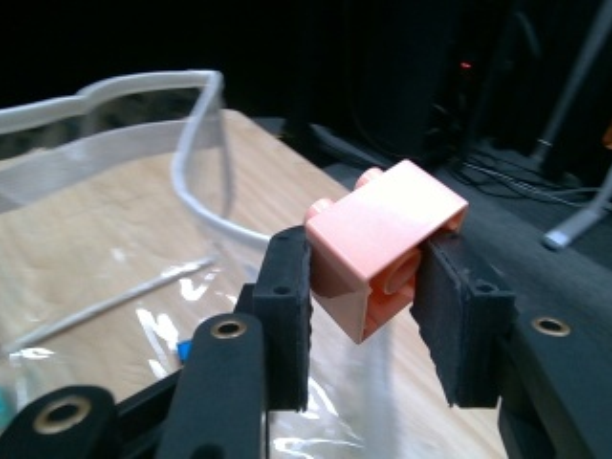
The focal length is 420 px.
**Question:** how much further is the point at (257, 228) than the salmon-pink plastic building brick near (383, 247) from the cam
(Unit: meters)
**Answer:** About 0.390 m.

**Question:** Camera-to-point at (201, 52) range in meters?
**Answer:** About 1.430 m.

**Question:** Guess how far the point at (123, 314) is from the lens. (Unit: meters)
**Answer:** About 0.375 m.

**Question:** depth from camera for the point at (218, 142)
(Unit: meters)
**Answer:** About 0.322 m.

**Question:** Please tell me the depth of the point at (448, 50) as seen from the camera. (Unit: meters)
**Answer:** About 1.432 m.

**Question:** Range to the point at (544, 339) in meters?
**Answer:** About 0.062 m.

**Question:** Looking at this photo, what's the depth of the point at (2, 165) in meters?
**Answer:** About 0.231 m.

**Question:** how far is the salmon-pink plastic building brick near (383, 247) from the point at (2, 165) in real life
(Unit: meters)
**Answer:** About 0.233 m.

